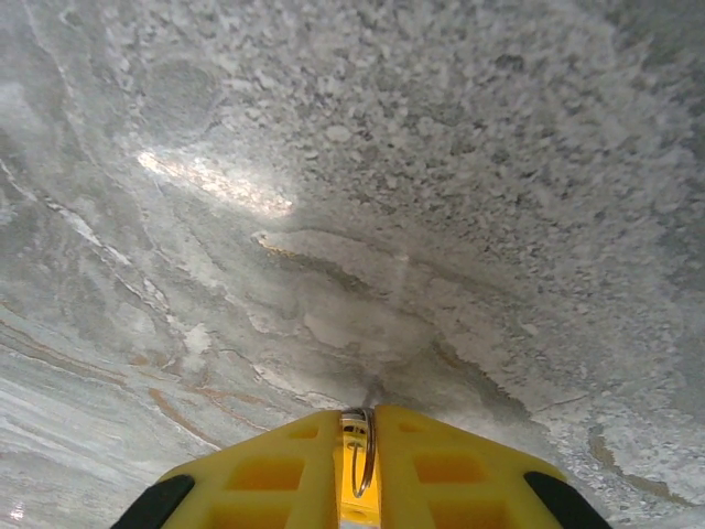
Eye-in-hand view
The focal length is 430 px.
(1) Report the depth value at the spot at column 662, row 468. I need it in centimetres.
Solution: The distance from the camera to the spot at column 662, row 468 is 9.6 cm.
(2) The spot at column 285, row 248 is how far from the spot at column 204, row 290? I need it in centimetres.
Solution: The spot at column 204, row 290 and the spot at column 285, row 248 are 2.1 cm apart.
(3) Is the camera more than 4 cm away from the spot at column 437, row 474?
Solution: Yes.
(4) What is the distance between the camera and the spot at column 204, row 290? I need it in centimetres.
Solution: The spot at column 204, row 290 has a depth from the camera of 8.4 cm.
